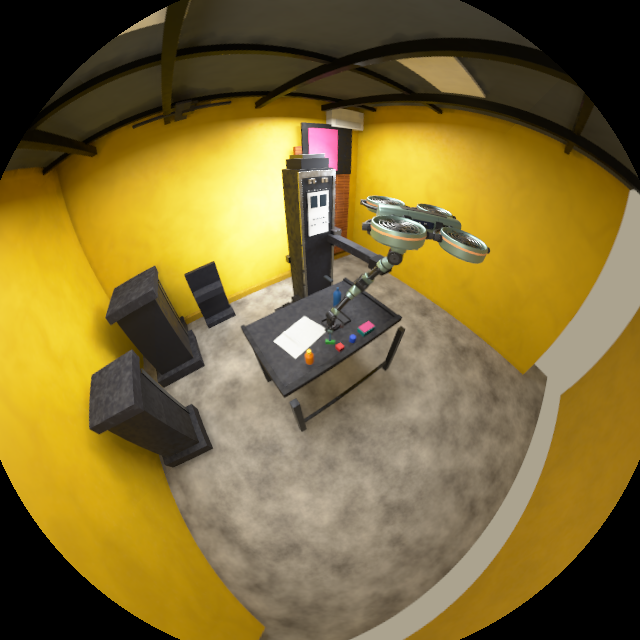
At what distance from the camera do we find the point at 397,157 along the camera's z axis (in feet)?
7.49

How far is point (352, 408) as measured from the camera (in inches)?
76.68

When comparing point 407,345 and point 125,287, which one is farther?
point 407,345

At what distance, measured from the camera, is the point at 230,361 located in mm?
2342

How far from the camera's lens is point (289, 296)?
3178 millimetres

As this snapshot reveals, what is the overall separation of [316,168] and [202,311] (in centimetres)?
230.6

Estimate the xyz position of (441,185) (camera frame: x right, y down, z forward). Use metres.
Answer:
(1.585, -1.755, 2.031)

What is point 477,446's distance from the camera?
1.49m

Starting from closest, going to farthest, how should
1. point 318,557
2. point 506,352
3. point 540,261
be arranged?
point 318,557, point 540,261, point 506,352

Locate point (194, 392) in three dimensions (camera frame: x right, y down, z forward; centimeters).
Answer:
(-144.0, 83.2, 202.0)

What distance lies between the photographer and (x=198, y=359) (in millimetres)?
2181

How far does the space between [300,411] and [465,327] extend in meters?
2.72

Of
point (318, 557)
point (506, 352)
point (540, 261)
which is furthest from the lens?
point (506, 352)

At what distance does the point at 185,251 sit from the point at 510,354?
184.50 inches

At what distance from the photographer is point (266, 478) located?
1.45 meters

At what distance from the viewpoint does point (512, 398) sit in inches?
70.01

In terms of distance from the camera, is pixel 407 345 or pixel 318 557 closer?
pixel 318 557

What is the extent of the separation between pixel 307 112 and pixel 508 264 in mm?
3298

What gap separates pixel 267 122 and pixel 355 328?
2732 mm

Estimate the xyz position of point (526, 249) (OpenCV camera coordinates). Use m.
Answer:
(2.368, -0.808, 1.479)

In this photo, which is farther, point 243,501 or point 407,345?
point 407,345

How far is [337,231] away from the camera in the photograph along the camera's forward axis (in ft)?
6.76

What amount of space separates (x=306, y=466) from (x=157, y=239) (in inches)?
116.55
